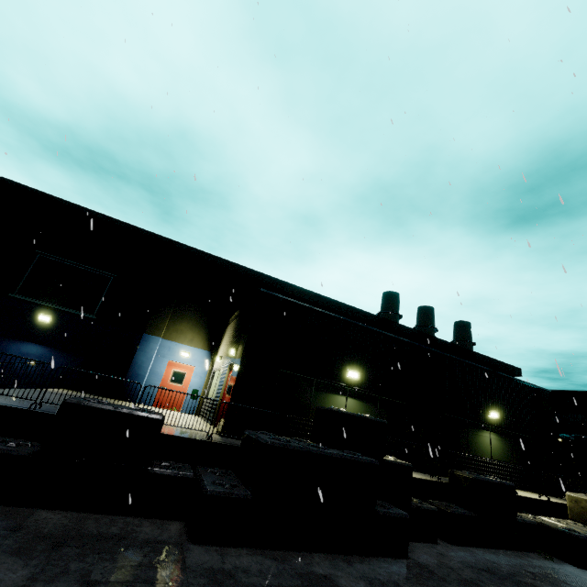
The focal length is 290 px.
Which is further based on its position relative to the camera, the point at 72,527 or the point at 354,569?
the point at 354,569

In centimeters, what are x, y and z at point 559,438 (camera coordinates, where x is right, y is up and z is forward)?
(2780, -1517, 3062)

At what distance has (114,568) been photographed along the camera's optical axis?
161 inches

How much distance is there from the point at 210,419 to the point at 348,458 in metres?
7.69

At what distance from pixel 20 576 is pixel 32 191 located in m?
18.2

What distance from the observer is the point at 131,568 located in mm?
4160

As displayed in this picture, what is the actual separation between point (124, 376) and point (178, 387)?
2.83 meters

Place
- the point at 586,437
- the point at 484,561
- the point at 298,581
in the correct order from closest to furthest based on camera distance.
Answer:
the point at 298,581 → the point at 484,561 → the point at 586,437

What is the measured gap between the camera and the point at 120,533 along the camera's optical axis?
198 inches

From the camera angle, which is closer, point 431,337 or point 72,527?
point 72,527

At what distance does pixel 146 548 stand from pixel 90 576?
106 cm

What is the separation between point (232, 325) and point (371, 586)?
12.0 m

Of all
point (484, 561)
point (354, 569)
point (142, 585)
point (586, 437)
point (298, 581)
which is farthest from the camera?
point (586, 437)

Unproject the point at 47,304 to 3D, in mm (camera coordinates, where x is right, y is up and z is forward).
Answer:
(-12769, -594, 15219)

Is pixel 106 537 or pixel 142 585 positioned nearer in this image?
pixel 142 585

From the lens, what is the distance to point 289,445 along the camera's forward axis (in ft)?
21.0

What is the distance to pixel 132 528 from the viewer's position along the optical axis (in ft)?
17.3

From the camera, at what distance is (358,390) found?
11.7 meters

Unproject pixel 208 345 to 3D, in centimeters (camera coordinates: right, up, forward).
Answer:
(-507, -310, 1755)

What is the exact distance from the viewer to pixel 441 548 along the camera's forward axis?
7.88 meters

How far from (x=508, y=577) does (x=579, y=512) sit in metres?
8.02

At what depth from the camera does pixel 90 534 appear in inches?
189

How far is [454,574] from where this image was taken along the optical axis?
250 inches
